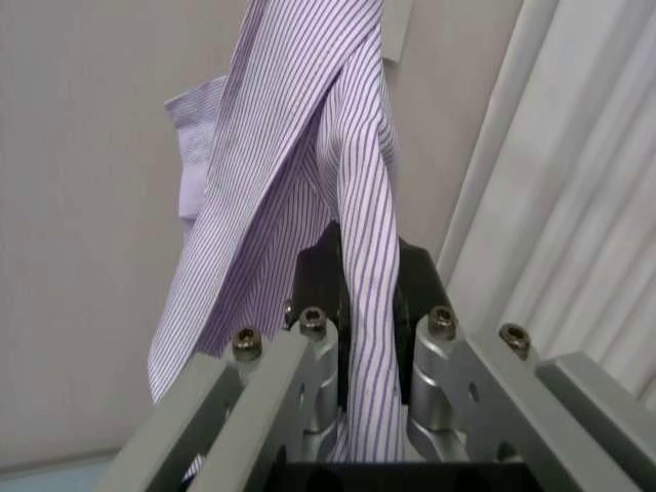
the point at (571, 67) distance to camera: 0.47 m
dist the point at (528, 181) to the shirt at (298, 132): 0.50 m
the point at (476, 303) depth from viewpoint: 0.60 m
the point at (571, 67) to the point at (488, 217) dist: 0.20 m
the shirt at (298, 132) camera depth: 0.15 m
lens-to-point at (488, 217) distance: 0.58 m
